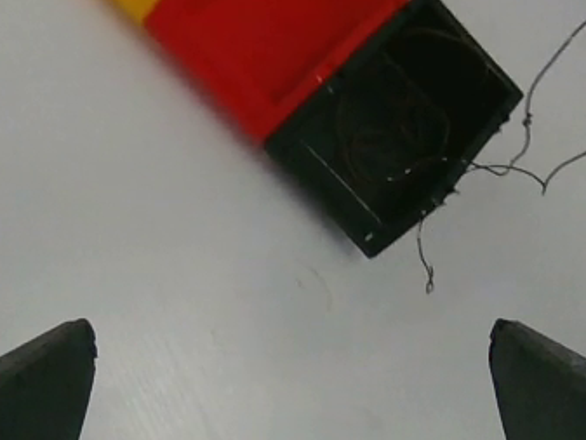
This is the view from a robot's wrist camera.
How far is point (546,13) from point (426,392)? Answer in metres. Round it. -> Close to 0.42 m.
Checking: how far is point (505,270) from my camera right now? Answer in metres. Round it. -> I'd estimate 0.59 m.
What distance is there between point (159,9) and point (505,270)? Answer in metres. Round it. -> About 0.36 m apart.
How far from point (253,423) is point (277,357)? Answer in metres. Round it. -> They're about 0.05 m apart.
Which is closest to the camera between point (546,13) and point (277,357)? -> Point (277,357) is in front.
